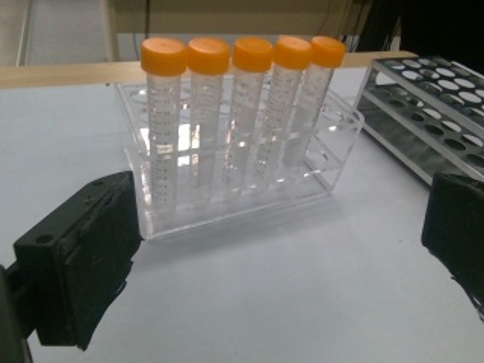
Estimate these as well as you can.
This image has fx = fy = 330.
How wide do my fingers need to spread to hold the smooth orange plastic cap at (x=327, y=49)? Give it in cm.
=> 1.7cm
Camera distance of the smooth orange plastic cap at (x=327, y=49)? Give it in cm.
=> 18.3cm
